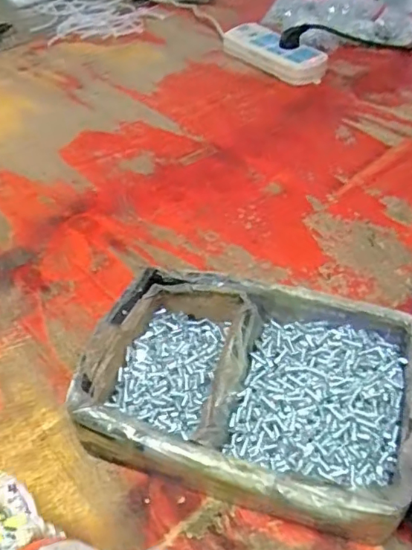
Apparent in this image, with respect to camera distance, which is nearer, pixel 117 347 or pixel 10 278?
pixel 117 347

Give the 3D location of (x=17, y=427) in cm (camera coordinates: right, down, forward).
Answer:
(-15.9, 12.9, 43.6)

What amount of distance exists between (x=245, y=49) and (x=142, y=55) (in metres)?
0.19

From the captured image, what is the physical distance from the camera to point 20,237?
610mm

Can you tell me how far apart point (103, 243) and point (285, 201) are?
0.22 metres

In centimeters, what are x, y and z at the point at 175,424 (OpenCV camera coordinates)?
(-2.4, 11.8, 41.2)

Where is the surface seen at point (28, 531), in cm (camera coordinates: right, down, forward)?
(-7.5, 10.8, 21.6)

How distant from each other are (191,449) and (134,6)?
1.04 meters

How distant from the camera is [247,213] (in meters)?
0.63

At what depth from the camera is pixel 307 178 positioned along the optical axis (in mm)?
675

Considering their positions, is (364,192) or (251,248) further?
(364,192)

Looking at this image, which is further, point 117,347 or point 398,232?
point 398,232

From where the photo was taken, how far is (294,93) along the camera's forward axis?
830 millimetres

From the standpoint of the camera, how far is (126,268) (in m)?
0.57

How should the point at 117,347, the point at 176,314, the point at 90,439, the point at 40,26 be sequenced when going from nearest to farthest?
the point at 90,439
the point at 117,347
the point at 176,314
the point at 40,26

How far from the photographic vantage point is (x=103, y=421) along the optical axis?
0.38 metres

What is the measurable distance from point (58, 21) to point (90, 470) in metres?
0.96

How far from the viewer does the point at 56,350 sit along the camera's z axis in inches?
19.35

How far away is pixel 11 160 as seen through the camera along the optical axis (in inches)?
28.49

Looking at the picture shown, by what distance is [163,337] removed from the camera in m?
0.48

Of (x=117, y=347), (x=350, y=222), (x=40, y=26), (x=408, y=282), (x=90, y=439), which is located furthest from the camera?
(x=40, y=26)

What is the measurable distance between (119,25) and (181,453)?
36.31 inches

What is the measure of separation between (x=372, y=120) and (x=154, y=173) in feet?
1.05
